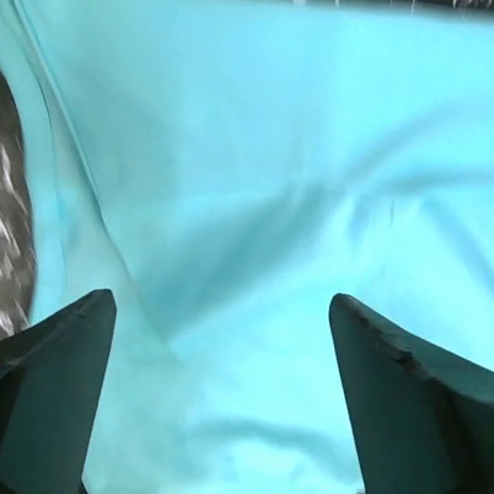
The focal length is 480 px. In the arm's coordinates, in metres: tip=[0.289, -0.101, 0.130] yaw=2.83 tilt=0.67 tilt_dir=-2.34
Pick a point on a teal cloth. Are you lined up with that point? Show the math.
Teal cloth: pixel (254, 156)
Going straight down, the gripper lands at: (148, 218)
Error right in the image ≈ 0.061 m
Error up in the image ≈ 0.032 m
Image right, in the arm's axes = (cos(yaw), sin(yaw)) = (cos(2.83), sin(2.83)) = (-0.952, 0.307)
Image up, in the arm's axes = (-sin(yaw), cos(yaw)) = (-0.307, -0.952)
Move = error right × image right + error up × image up = 0.061 × (-0.952, 0.307) + 0.032 × (-0.307, -0.952) = (-0.068, -0.012) m
Target = tip + move = (0.289, -0.101) + (-0.068, -0.012) = (0.221, -0.113) m
Distance to move = √((-0.068)² + (-0.012)²) = 0.069 m
Lined up (within 0.02 m)? 0.069 ≥ 0.02, so no
